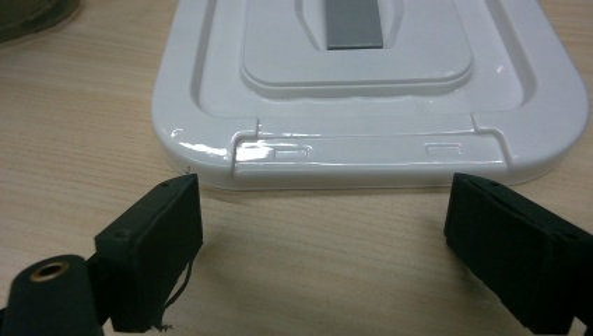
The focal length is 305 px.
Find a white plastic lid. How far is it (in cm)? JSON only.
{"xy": [364, 149], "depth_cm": 10.6}
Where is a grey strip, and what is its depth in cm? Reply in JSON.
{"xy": [357, 23], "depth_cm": 13.8}
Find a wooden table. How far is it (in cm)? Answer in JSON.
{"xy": [76, 133], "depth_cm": 13.3}
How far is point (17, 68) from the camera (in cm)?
15.5
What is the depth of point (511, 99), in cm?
12.0
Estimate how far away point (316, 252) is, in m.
0.101
